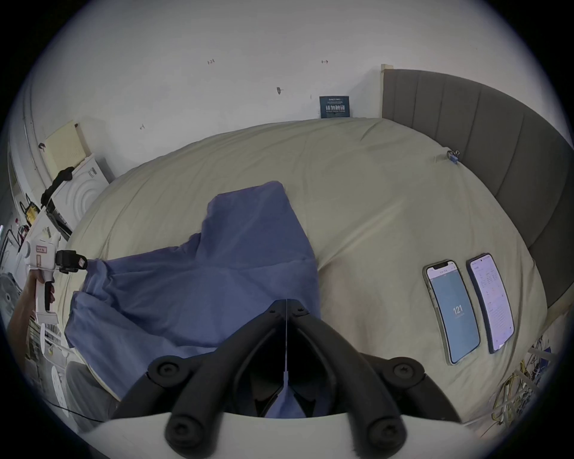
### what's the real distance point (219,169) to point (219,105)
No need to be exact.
66 centimetres

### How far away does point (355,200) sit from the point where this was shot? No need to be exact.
28 centimetres

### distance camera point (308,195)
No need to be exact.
31 centimetres

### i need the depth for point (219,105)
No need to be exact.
76 centimetres

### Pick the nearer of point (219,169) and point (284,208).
point (284,208)

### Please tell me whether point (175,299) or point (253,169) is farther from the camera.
point (253,169)

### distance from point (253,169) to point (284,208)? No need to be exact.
19 centimetres

